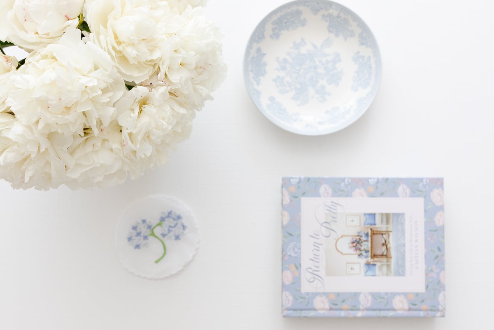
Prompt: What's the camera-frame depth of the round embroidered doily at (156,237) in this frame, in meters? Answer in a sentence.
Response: Seen from the camera, the round embroidered doily at (156,237) lies at a depth of 0.98 meters.

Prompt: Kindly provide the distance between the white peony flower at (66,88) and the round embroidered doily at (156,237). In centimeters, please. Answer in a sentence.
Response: Measured in 3D, the distance from the white peony flower at (66,88) to the round embroidered doily at (156,237) is 37 centimeters.

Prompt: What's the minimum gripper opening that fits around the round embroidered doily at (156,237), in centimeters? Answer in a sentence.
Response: Measured across, the round embroidered doily at (156,237) comes to 13 centimeters.

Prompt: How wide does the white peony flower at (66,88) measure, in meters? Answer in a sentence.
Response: The white peony flower at (66,88) measures 0.14 meters across.

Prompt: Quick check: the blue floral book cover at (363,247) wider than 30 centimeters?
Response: Nope.

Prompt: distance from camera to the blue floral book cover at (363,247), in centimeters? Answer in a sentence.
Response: The depth of the blue floral book cover at (363,247) is 97 centimeters.

